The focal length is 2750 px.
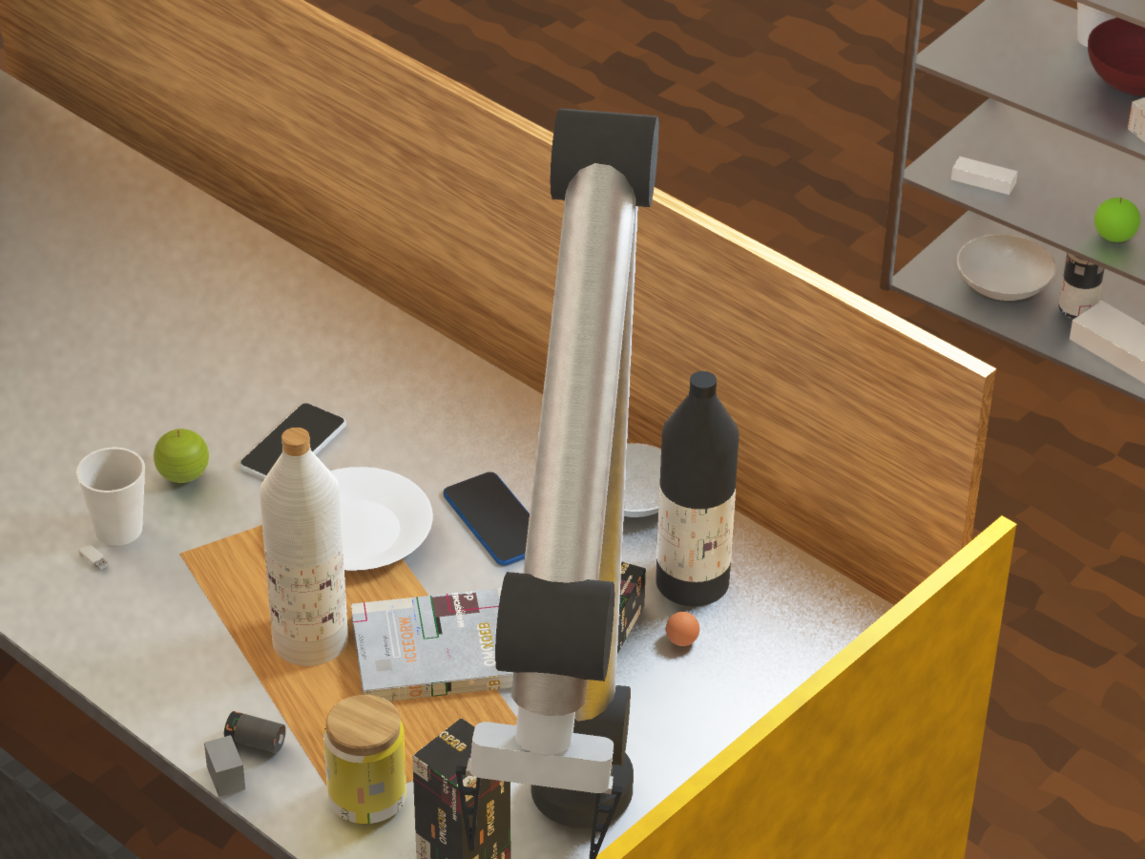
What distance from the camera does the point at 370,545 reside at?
331.1 centimetres

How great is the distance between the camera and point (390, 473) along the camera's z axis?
3.38m

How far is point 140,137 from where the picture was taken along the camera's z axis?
13.175 ft

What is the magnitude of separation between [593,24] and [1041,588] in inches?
69.97

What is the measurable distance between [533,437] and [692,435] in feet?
1.40

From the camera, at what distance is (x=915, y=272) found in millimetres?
4927

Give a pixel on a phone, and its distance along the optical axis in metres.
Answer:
(302, 417), 3.485 metres

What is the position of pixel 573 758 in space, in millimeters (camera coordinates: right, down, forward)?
(1, 287, 2399)

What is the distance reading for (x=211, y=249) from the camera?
376.5 cm

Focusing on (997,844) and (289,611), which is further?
(997,844)

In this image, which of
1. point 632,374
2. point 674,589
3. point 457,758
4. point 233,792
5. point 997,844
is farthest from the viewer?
point 997,844

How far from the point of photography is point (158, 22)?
3832 millimetres

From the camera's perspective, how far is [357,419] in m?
3.50

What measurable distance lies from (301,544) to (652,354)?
23.45 inches

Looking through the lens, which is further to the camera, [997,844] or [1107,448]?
[1107,448]

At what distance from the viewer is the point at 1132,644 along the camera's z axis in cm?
423.0

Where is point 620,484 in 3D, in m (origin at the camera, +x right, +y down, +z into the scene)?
(0.048, 0.055, 2.765)

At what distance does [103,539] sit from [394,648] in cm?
41.1

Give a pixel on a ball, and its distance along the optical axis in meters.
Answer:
(682, 628), 3.167 meters
